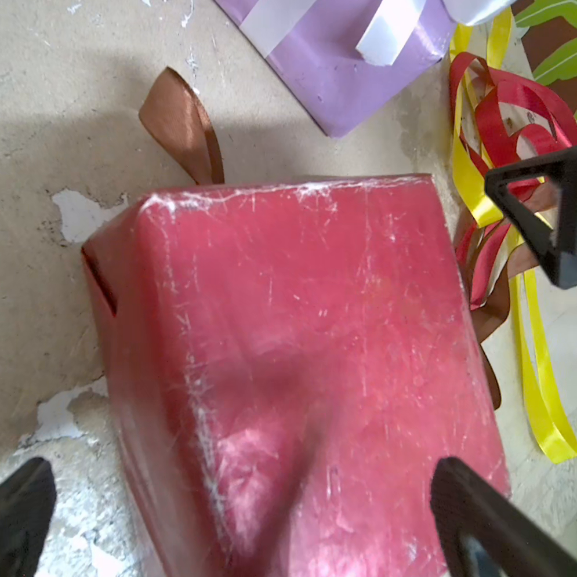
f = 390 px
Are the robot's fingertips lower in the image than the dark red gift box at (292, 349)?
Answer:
Yes.
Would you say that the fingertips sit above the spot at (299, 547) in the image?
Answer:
Yes.
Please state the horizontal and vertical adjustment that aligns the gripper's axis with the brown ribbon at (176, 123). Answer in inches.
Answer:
Left by 1.3 in and up by 2.4 in.
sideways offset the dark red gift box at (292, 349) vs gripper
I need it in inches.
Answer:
Right by 0.5 in.
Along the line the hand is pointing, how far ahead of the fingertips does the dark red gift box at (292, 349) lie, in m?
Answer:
0.027 m.
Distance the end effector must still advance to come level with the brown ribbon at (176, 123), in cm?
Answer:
11.7 cm.
